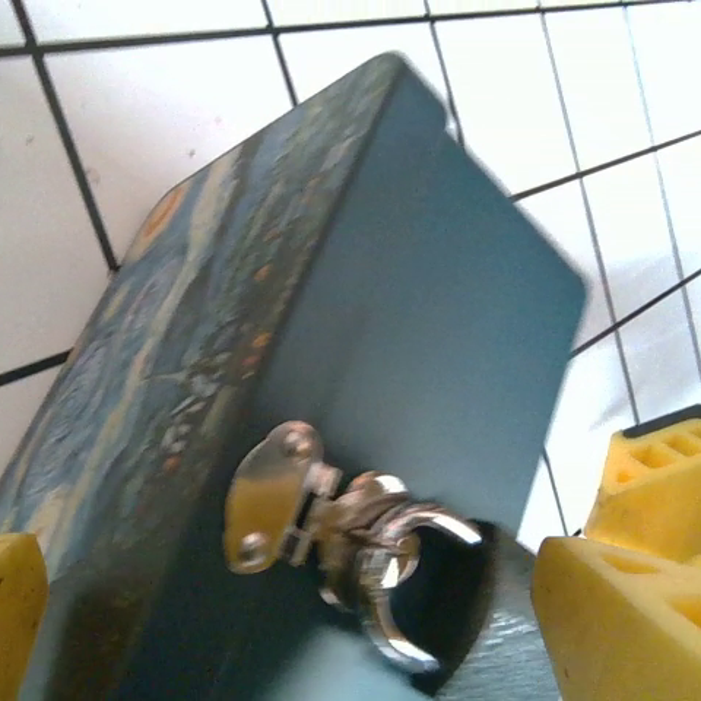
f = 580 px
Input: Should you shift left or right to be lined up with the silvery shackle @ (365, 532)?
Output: Right.
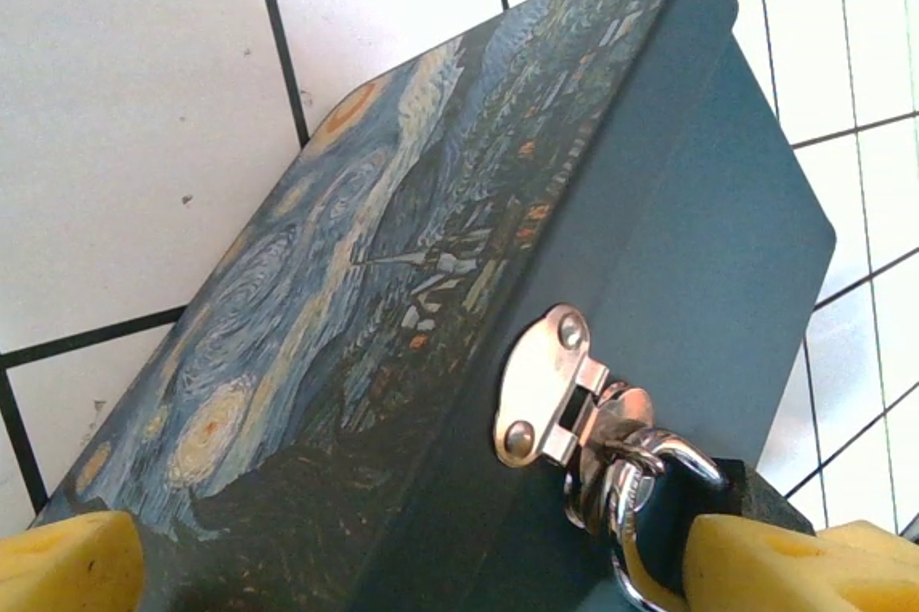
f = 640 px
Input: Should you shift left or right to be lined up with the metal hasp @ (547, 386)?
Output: Right.
